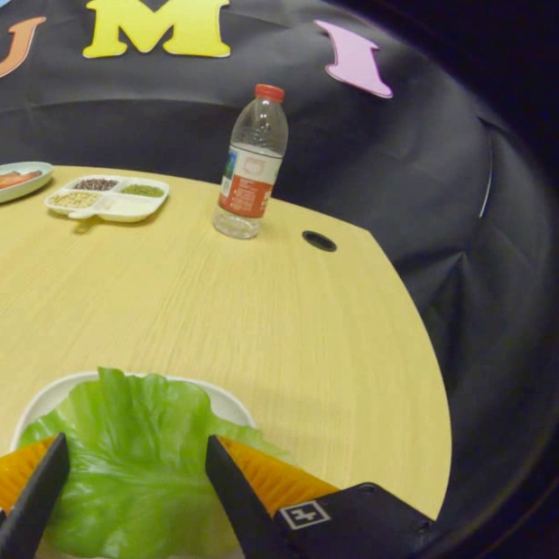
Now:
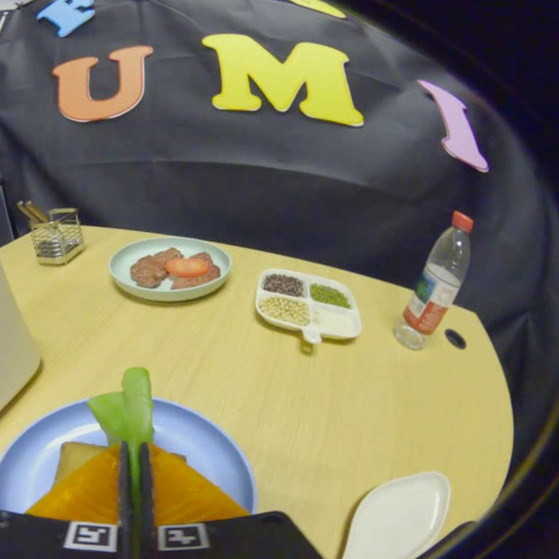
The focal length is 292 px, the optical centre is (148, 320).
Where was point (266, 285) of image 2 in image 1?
[75, 186]
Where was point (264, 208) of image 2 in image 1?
[119, 133]
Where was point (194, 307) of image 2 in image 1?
[2, 209]
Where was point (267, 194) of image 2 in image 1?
[122, 121]
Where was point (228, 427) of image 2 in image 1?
out of view
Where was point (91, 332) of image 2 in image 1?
out of view
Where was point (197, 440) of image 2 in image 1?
out of view
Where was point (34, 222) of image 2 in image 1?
out of view
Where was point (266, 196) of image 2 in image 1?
[122, 123]
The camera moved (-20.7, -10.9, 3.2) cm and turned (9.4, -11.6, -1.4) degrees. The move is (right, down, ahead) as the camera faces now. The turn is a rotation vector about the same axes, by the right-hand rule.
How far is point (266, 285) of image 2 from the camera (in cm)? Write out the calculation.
Same point in image 1: (75, 186)
Lens distortion: too large to triangulate
Depth ≈ 42.0 cm
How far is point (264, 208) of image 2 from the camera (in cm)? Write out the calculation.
Same point in image 1: (119, 133)
Lens distortion: too large to triangulate
Depth ≈ 59.1 cm
